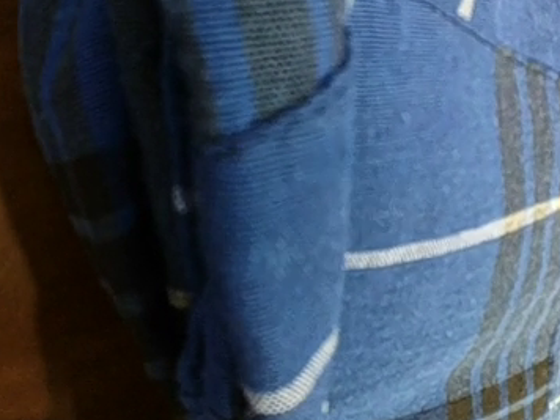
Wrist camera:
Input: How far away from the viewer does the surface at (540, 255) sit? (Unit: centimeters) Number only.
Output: 10
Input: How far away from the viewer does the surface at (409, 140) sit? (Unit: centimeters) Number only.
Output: 7
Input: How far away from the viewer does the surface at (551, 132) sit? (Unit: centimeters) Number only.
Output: 9
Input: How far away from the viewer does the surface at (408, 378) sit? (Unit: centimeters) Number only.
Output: 9
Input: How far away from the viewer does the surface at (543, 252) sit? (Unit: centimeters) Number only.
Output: 10
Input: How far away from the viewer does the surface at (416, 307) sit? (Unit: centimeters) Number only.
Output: 8
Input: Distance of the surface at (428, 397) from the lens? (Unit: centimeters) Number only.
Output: 9
